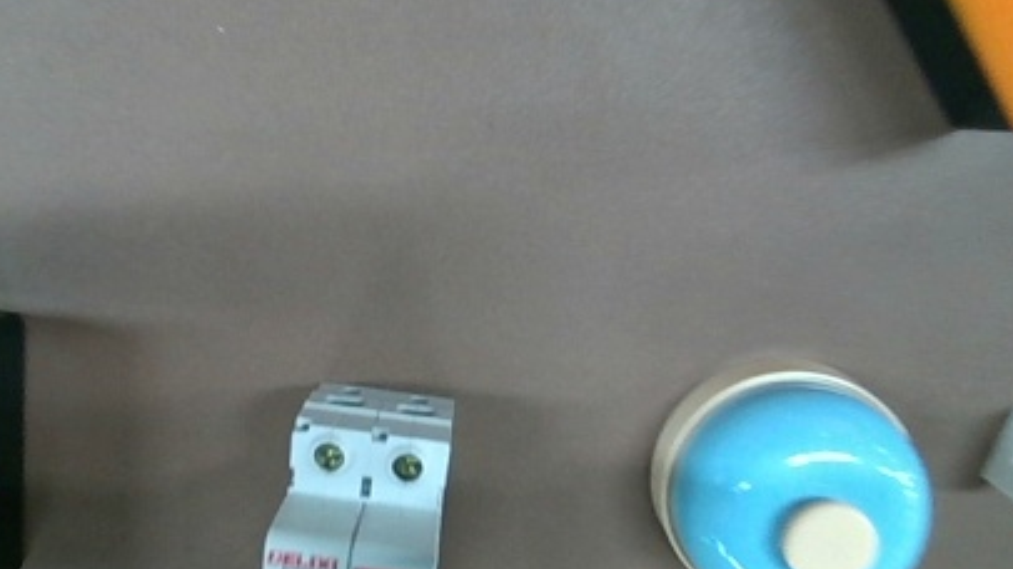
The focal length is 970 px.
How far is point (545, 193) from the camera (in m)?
0.244
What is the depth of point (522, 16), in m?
0.236
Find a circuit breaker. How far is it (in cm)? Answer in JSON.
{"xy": [353, 567], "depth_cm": 19.7}
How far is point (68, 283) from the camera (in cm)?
25.8
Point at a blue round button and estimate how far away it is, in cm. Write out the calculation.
Pixel: (789, 502)
Edges: (652, 496), (931, 496)
Size in the image = 931 − 652 = 279 px
True size ≈ 6.3 cm
Distance from the camera = focal length × true size / size in the image = 970 × 6.3 / 279 = 21.9 cm
